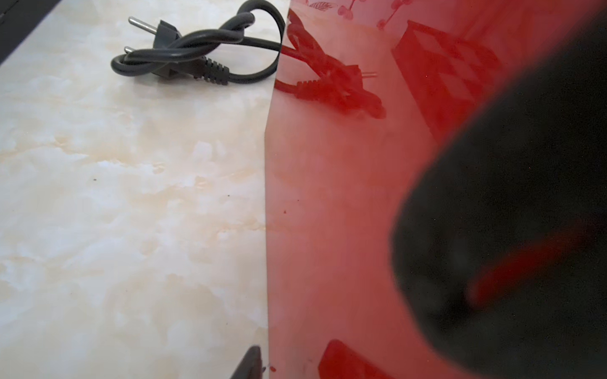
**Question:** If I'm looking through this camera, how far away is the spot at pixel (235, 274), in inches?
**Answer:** Maybe 6.5 inches.

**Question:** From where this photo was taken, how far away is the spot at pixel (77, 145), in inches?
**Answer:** Its depth is about 7.6 inches.

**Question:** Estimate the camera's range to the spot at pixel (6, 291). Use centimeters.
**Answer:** About 14.4 centimeters.

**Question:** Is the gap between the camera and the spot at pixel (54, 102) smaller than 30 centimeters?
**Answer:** Yes.

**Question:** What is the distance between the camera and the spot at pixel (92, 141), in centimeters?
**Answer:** It's roughly 19.7 centimeters from the lens.

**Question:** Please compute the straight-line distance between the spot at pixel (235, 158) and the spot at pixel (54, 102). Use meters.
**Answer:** Straight line: 0.129 meters.

